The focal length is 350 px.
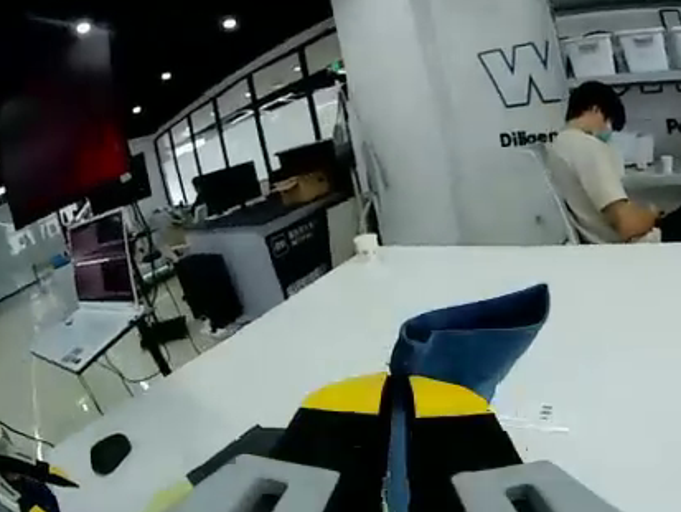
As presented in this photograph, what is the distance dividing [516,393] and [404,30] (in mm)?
2500

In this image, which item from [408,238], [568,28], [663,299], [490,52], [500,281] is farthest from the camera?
[408,238]

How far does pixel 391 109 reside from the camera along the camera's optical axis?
94.97 inches

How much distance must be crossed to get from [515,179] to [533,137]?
0.35 metres

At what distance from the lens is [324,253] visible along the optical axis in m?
2.61

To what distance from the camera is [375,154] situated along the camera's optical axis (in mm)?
2603

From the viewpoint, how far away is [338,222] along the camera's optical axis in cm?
264.1

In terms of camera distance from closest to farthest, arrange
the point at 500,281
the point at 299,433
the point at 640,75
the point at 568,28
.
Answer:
the point at 299,433 → the point at 500,281 → the point at 640,75 → the point at 568,28

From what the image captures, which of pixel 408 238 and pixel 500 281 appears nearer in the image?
pixel 500 281

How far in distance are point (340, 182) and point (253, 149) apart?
2189mm

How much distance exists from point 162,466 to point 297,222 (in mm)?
2072

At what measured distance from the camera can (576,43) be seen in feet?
4.28

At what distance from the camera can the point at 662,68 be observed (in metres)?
1.02

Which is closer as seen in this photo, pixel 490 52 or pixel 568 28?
pixel 568 28

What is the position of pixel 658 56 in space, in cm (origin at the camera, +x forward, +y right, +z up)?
(100.5, 163.6, 99.1)

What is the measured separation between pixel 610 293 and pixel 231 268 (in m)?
2.47

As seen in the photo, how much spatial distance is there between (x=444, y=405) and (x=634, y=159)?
2.21 meters

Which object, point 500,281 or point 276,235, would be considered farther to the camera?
point 276,235

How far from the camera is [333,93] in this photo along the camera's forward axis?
11.142 feet

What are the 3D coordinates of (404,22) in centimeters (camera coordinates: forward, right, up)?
(209.1, 42.8, 168.9)

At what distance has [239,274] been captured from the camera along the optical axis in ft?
8.42

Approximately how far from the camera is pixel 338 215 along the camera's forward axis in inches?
103.66

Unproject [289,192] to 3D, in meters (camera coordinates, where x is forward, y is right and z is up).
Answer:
(2.527, -0.381, 0.460)
